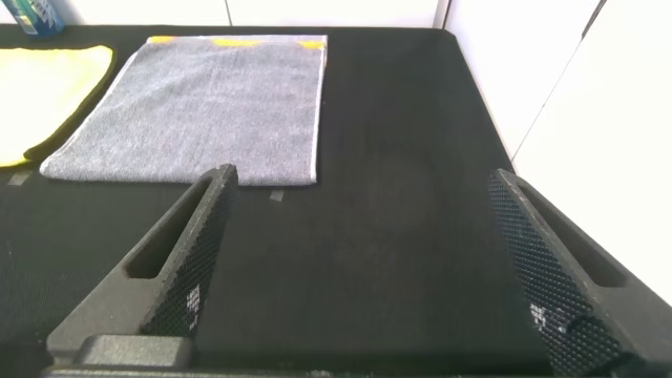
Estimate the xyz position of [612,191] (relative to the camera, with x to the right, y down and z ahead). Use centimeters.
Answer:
(24.9, -0.1, 30.1)

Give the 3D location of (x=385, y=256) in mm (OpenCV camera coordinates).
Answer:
(53, 65, 348)

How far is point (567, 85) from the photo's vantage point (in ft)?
1.161

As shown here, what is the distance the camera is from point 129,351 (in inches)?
2.44

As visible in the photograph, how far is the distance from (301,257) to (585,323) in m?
0.288

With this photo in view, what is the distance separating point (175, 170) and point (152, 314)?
1.250ft

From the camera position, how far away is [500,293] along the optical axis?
0.324 m

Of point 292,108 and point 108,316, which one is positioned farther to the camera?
point 292,108

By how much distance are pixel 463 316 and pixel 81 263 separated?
37.9 cm

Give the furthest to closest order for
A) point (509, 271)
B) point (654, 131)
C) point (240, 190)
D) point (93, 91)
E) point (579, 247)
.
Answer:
point (93, 91)
point (240, 190)
point (509, 271)
point (654, 131)
point (579, 247)

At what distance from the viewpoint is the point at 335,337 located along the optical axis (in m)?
0.298

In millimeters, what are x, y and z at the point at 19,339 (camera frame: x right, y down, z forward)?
(-276, 129, 296)

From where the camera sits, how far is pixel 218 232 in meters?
0.107

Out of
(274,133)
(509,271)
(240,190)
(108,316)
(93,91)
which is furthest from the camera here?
(93,91)

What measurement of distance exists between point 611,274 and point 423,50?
61.1 centimetres

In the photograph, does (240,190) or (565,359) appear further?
(240,190)

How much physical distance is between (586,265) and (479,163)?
1.217 ft

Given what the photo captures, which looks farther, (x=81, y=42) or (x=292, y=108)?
(x=81, y=42)

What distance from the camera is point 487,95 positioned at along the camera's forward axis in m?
0.521

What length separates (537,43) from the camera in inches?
15.80

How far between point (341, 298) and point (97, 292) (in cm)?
26.5

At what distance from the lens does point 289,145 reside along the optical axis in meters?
0.443

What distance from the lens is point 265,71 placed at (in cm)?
55.3
